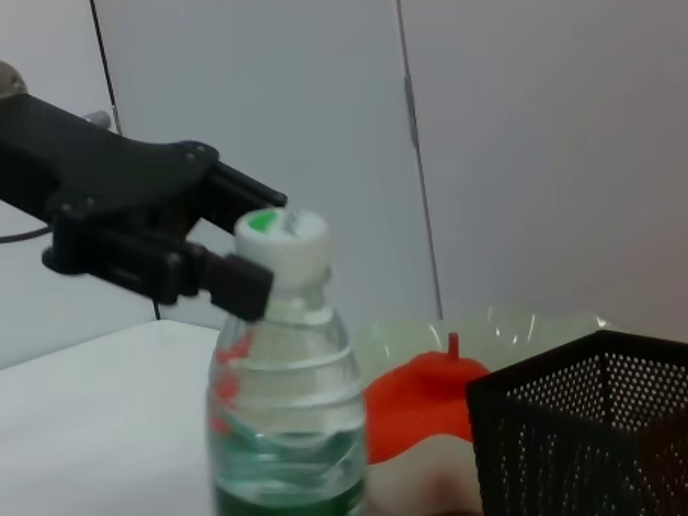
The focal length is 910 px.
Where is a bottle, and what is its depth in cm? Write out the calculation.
Position in the image: (287, 415)
Endpoints: (209, 426), (364, 420)
Span in pixels = √((364 − 209)² + (426 − 420)²) = 155 px
Real span ≈ 5.7 cm
Distance from the camera = focal length × real span / span in pixels = 910 × 5.7 / 155 = 33.5 cm
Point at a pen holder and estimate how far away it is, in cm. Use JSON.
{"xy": [586, 430], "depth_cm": 27.8}
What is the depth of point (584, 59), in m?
0.503
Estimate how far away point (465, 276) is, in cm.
61.7
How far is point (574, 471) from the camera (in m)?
0.288
